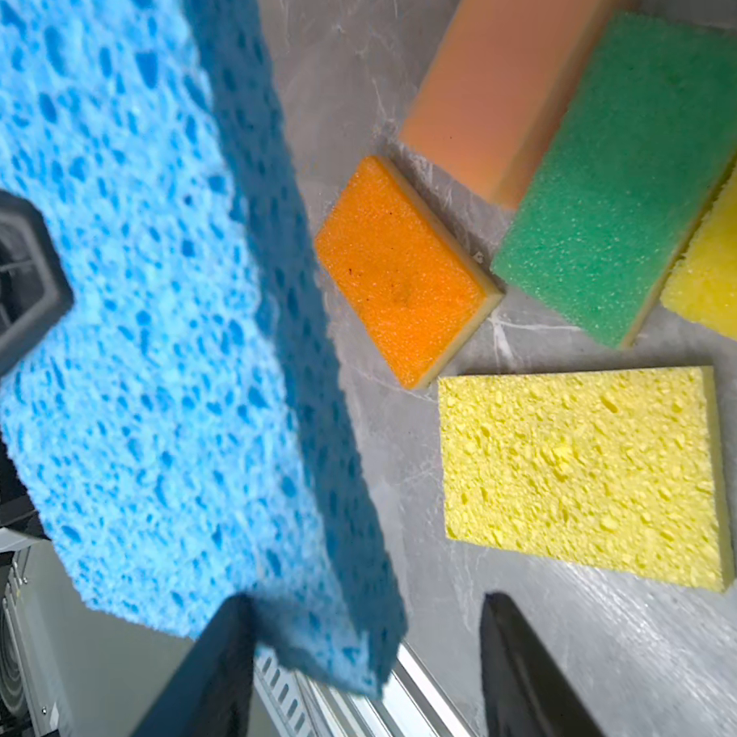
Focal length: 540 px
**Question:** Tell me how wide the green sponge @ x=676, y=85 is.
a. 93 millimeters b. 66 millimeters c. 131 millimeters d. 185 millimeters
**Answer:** b.

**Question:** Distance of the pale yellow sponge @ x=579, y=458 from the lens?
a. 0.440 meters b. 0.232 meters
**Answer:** b.

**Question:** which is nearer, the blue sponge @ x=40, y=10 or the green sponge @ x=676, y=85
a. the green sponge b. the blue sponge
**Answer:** b.

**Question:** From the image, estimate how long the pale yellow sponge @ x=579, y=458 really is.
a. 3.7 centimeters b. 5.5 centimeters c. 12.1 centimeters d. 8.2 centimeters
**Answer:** c.

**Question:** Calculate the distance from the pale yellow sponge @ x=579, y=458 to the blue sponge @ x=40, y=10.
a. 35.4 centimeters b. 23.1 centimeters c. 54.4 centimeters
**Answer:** b.

